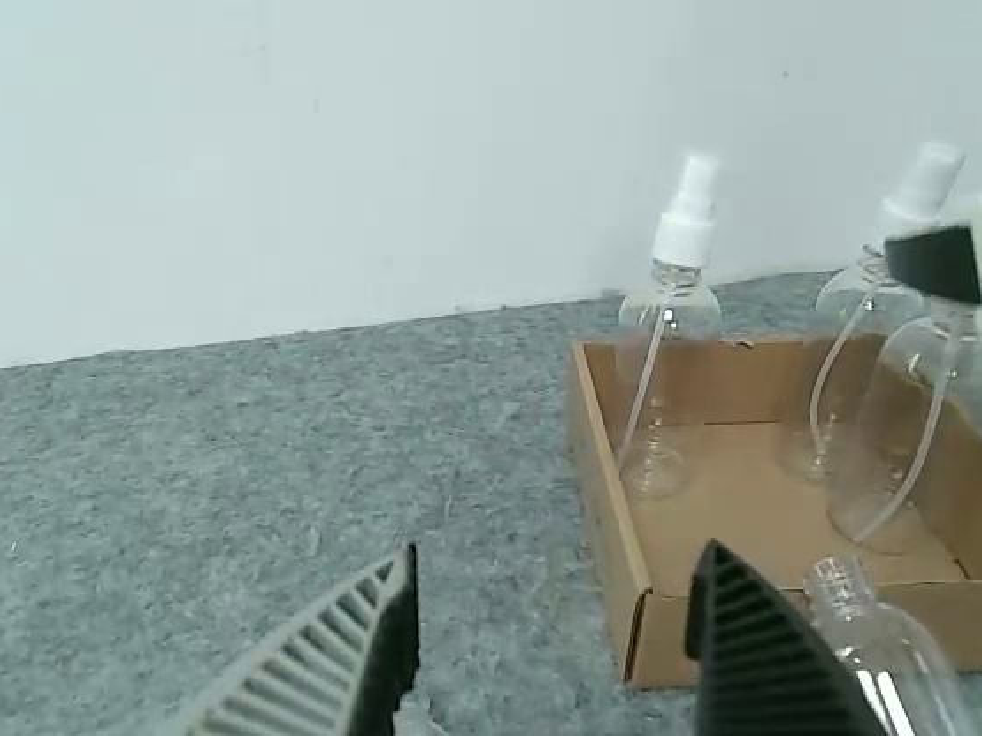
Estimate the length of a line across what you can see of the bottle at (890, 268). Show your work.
Actual size ≈ 18.7 cm
Edges: (782, 456), (958, 151)
Size in the image = √((958 − 782)² + (456 − 151)²) = 352 px
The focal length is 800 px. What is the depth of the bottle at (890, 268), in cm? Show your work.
Distance = focal length × actual size ÷ size in the image = 800 × 18.7 ÷ 352 = 42.5 cm
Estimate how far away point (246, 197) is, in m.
0.549
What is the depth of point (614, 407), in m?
0.451
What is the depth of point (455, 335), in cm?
57.6
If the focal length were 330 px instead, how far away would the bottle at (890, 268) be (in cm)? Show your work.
Distance = focal length × actual size ÷ size in the image = 330 × 18.7 ÷ 352 = 17.5 cm
